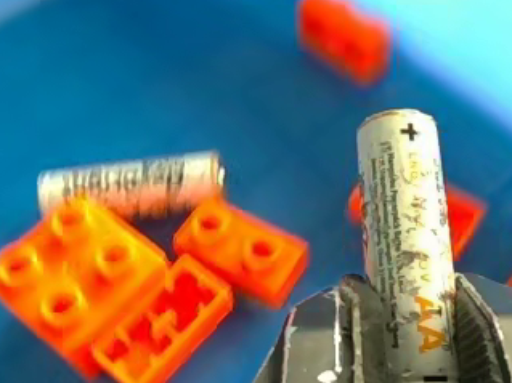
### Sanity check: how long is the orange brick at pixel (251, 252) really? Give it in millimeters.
31 mm.

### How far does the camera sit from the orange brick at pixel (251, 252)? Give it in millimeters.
156 mm.

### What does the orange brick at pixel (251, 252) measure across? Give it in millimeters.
17 mm.

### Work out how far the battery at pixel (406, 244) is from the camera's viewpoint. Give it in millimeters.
98 mm.

